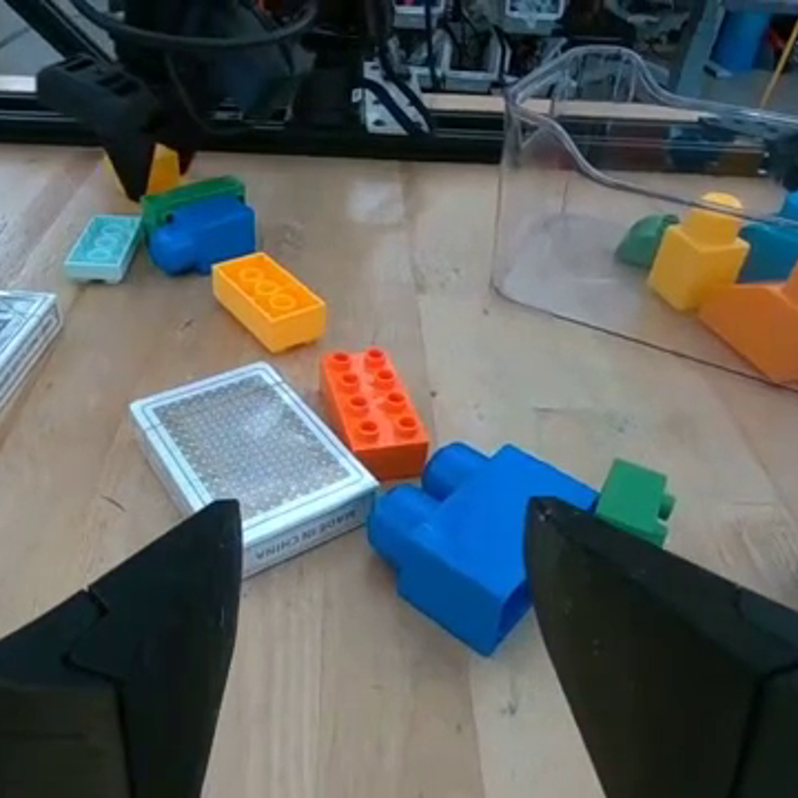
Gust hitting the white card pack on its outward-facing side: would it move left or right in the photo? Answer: right
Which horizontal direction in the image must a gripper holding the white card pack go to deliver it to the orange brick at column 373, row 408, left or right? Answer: right
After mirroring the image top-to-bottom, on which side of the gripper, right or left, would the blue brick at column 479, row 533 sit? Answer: right
